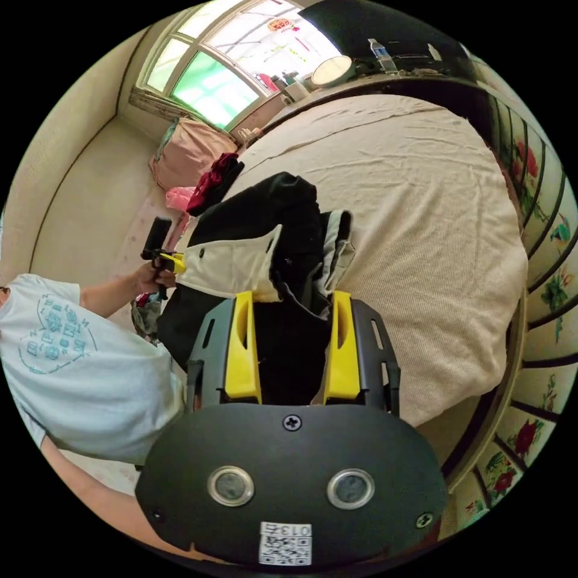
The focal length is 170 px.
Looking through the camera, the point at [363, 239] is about seven inches away.
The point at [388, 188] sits seven inches from the camera.
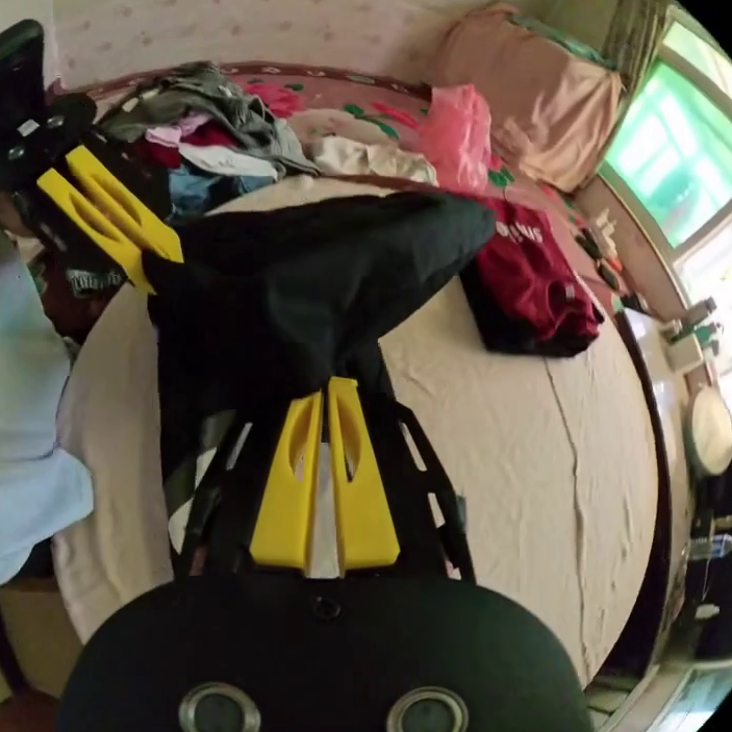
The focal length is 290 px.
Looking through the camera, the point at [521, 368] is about eighteen inches away.
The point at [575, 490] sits sixteen inches from the camera.
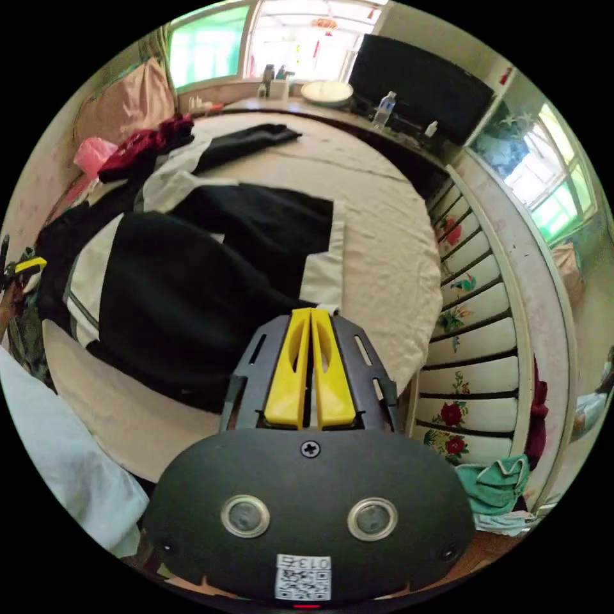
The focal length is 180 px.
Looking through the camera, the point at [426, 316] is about eleven inches away.
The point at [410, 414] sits twenty-five inches from the camera.
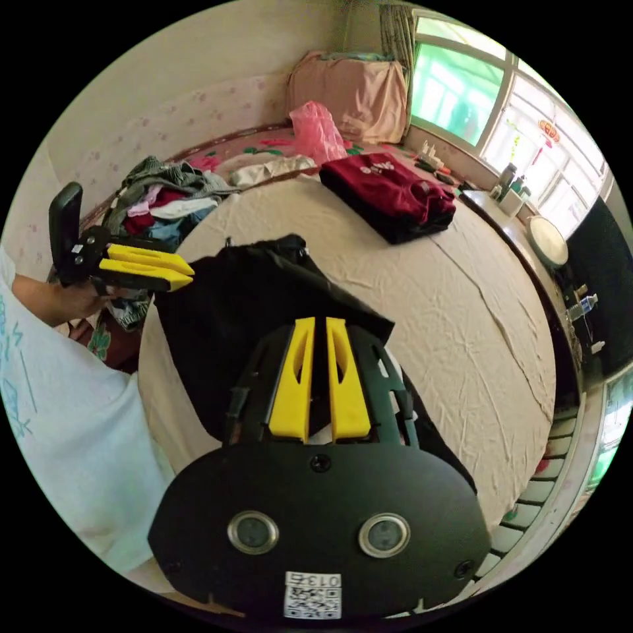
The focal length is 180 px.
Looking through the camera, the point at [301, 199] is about seventeen inches away.
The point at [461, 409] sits ten inches from the camera.
